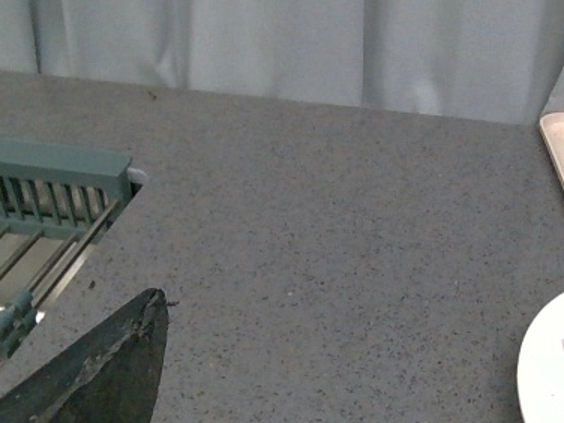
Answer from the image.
Q1. Compute the depth of point (335, 236) in camera coordinates.
A1. Maybe 485 mm.

Q2. I'd like the distance from the camera to point (431, 62).
A2. 637 mm.

Q3. How far does point (348, 213) lie from the point of view of this shot?
A3. Roughly 512 mm.

Q4. Please determine whether point (354, 374) is closer to the camera than point (323, 138).
A4. Yes

